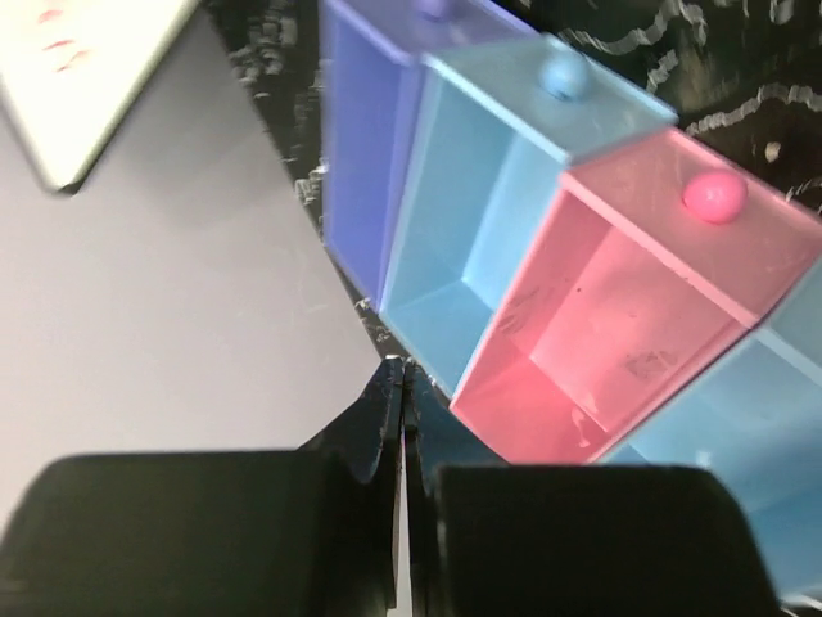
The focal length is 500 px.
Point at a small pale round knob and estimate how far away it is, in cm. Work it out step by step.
Position in the image: (714, 196)
Edges: (714, 171), (714, 223)
Size in the image = 223 - 171 = 52 px
Physical size ≈ 1.8 cm
Depth = focal length · physical size / size in the image = 500 · 1.8 / 52 = 17.3 cm
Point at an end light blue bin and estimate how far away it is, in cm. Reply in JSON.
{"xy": [509, 115], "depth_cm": 18.4}
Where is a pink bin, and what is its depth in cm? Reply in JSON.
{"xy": [632, 289], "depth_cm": 24.9}
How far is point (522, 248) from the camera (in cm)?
30.3
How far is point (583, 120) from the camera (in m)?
0.194
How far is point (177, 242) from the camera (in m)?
0.473
